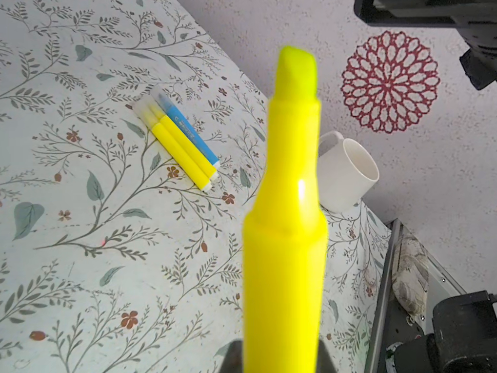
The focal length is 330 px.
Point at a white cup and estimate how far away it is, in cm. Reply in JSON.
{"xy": [347, 170], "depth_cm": 50.6}
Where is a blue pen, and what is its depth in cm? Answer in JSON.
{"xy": [162, 97], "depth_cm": 42.7}
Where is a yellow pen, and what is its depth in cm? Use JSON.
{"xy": [285, 221], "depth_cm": 5.5}
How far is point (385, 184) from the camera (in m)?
0.681
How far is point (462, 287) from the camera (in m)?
0.695
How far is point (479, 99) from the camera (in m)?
0.557
